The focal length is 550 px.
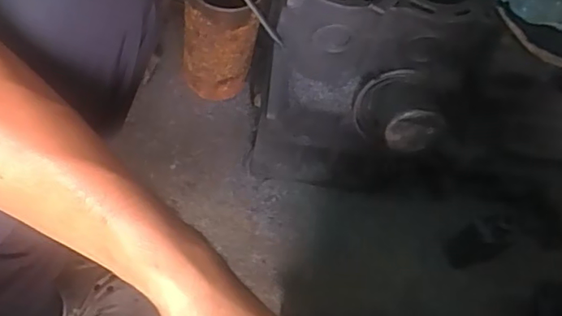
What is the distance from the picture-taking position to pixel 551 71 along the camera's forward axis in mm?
584

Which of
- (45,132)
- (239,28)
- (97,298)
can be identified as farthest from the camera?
(239,28)

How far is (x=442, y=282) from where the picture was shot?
722 mm

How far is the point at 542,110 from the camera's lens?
26.36 inches

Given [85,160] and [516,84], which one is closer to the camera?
[85,160]

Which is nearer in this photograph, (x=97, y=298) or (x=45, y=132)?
(x=45, y=132)

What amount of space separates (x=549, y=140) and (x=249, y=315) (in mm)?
572

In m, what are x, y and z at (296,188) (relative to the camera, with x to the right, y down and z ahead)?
(0.019, 0.039, 0.739)

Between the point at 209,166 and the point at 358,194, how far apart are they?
20.2 centimetres

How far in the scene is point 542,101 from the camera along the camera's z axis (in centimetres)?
65.2

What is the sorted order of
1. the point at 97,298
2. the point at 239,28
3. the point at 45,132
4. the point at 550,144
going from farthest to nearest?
the point at 550,144, the point at 239,28, the point at 97,298, the point at 45,132

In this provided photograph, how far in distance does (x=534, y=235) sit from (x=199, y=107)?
474 millimetres

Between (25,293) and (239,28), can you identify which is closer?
(25,293)

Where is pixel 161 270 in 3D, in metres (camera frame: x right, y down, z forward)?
(-0.059, 0.055, 0.270)

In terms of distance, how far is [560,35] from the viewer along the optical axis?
0.547 metres

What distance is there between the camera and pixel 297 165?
2.391 feet

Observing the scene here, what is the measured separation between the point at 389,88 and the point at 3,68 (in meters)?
0.437

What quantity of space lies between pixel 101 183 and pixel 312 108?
40.5 cm

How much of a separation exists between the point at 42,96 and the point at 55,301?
0.318 meters

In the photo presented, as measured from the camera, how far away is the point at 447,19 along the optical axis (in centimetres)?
55.6

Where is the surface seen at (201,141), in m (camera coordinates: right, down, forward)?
(-0.111, -0.023, 0.746)

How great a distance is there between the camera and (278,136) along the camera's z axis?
0.698 metres

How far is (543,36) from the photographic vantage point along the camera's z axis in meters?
0.553
